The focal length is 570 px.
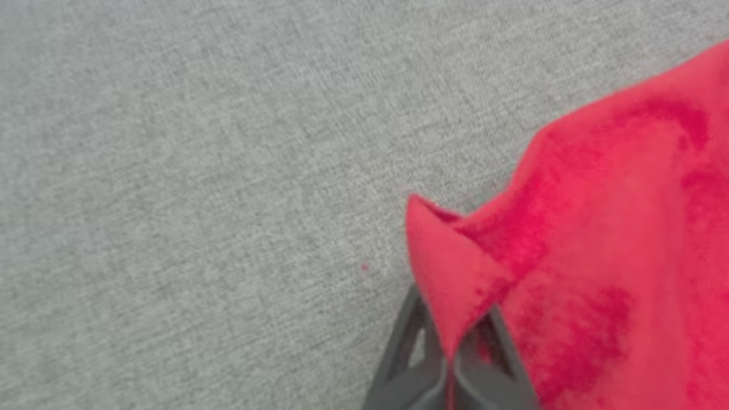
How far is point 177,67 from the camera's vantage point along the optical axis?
0.564ft

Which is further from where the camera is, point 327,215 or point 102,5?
point 102,5

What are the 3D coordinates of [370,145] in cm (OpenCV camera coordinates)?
(0.2, -1.5, 14.9)

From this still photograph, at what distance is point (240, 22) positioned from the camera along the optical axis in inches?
6.98

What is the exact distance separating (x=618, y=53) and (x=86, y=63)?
152 mm

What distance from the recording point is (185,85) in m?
0.17

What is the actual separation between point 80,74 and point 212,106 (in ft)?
0.14

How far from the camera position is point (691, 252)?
123 millimetres

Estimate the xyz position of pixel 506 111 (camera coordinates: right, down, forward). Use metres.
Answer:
(0.038, -0.025, 0.149)

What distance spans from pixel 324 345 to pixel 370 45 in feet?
0.28

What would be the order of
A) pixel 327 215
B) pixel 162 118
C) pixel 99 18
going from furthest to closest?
pixel 99 18, pixel 162 118, pixel 327 215

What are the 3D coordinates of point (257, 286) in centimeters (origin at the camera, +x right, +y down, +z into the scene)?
(-2.4, 1.9, 13.5)

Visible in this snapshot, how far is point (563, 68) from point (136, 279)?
123 millimetres

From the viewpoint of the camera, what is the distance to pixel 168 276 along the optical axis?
5.51 inches

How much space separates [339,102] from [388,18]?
0.109 ft

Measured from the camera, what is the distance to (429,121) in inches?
5.94

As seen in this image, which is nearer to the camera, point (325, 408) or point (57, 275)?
point (325, 408)

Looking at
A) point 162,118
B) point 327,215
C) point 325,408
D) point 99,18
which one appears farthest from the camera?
point 99,18

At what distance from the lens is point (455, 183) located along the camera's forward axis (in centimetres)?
14.1

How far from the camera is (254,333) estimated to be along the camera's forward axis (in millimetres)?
130

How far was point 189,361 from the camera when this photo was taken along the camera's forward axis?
129mm

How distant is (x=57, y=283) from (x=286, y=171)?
5.9 centimetres
